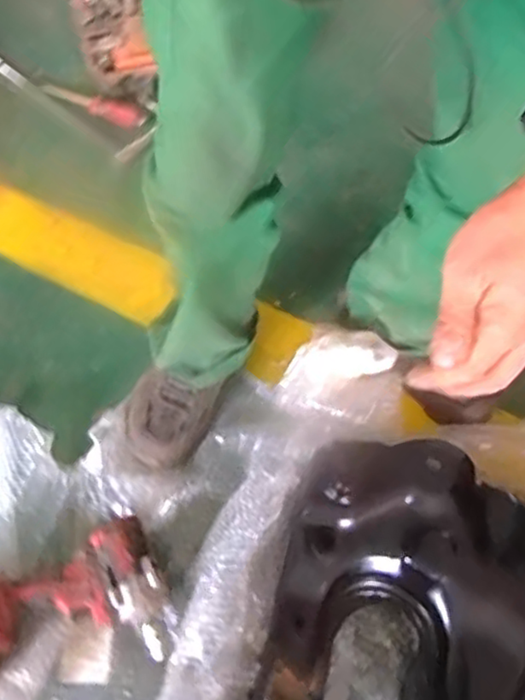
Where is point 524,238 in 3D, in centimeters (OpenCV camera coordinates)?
(14.7, -6.3, 38.2)

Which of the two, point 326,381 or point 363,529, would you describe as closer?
point 363,529

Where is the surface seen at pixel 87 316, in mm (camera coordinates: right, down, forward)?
(-263, -51, 995)

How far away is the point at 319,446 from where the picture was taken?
0.85m

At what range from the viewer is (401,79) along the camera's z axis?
1.18 meters

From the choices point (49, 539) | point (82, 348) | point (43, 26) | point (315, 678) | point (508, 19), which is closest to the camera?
point (508, 19)

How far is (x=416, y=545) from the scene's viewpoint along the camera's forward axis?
31.85 inches

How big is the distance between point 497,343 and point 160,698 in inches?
23.18

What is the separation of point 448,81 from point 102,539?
61.7 centimetres

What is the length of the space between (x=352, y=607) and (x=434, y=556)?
0.369 feet

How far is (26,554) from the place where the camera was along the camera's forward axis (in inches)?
33.05

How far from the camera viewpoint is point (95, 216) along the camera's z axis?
1044 millimetres

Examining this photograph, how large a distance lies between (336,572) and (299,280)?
1.388 ft

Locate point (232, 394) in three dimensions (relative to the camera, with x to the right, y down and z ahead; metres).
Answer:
(-0.041, 0.060, 0.924)

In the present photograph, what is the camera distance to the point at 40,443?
2.870 feet

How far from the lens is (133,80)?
1.14 metres

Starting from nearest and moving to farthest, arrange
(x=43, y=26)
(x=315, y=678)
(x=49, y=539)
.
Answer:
(x=315, y=678) < (x=49, y=539) < (x=43, y=26)

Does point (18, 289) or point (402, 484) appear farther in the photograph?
point (18, 289)

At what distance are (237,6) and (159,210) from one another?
195mm

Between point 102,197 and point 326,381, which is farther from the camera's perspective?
point 102,197

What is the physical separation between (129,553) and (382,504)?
300mm

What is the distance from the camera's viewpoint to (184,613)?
0.80 metres

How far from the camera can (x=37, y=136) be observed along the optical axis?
111.2 cm
